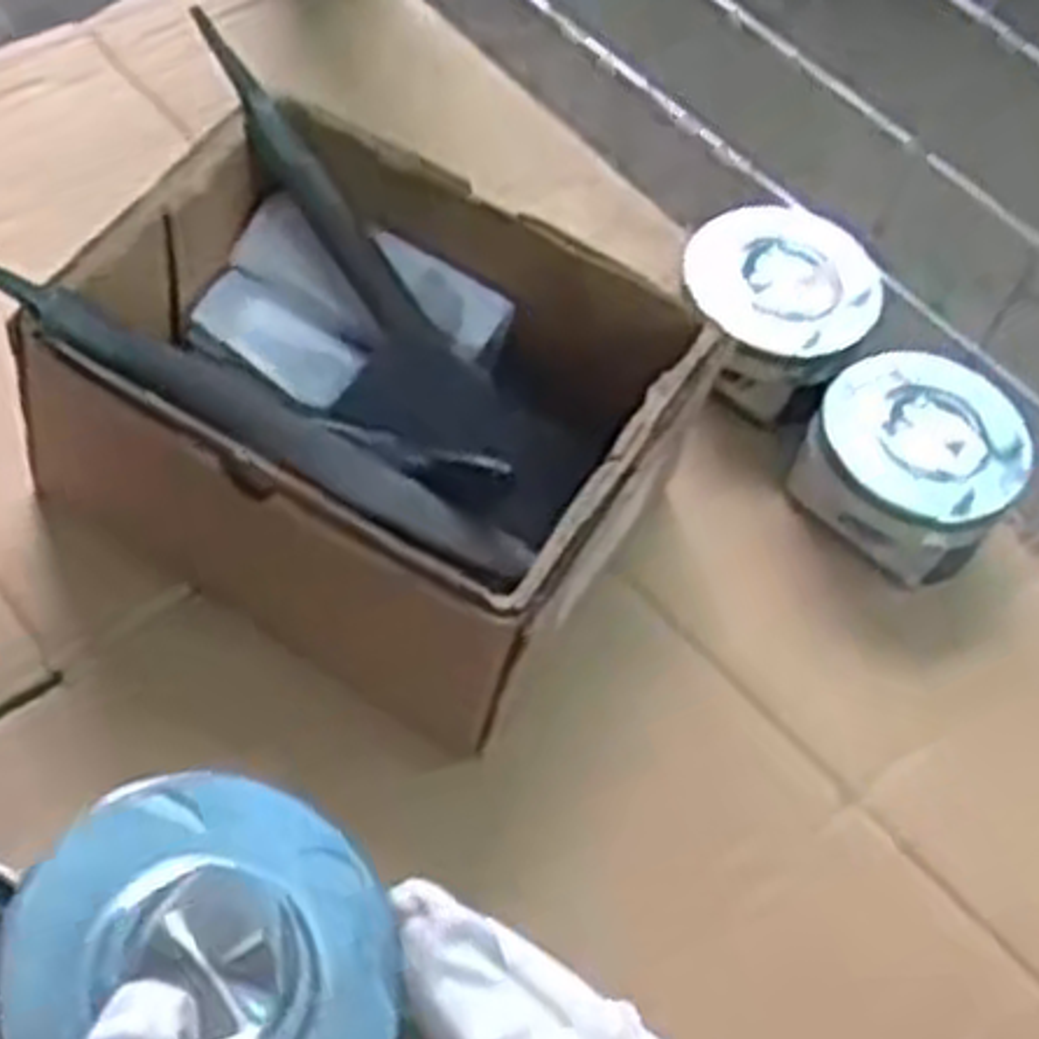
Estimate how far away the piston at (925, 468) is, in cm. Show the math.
Edges: (826, 386), (1001, 519)
Actual span ≈ 8.3 cm
Span in pixels = √((1001 − 826)² + (519 − 386)²) = 220 px
Focal length ≈ 1640 px
Distance from the camera = focal length × actual span ÷ span in pixels = 1640 × 8.3 ÷ 220 = 61.9 cm
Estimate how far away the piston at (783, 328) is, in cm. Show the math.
Edges: (775, 205), (775, 424)
Actual span ≈ 8.7 cm
Span in pixels = 424 − 205 = 219 px
Distance from the camera = focal length × actual span ÷ span in pixels = 1640 × 8.7 ÷ 219 = 65.2 cm
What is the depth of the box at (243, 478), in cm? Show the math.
Edges: (95, 236), (612, 561)
Actual span ≈ 21.8 cm
Span in pixels = √((612 − 95)² + (561 − 236)²) = 611 px
Distance from the camera = focal length × actual span ÷ span in pixels = 1640 × 21.8 ÷ 611 = 58.5 cm
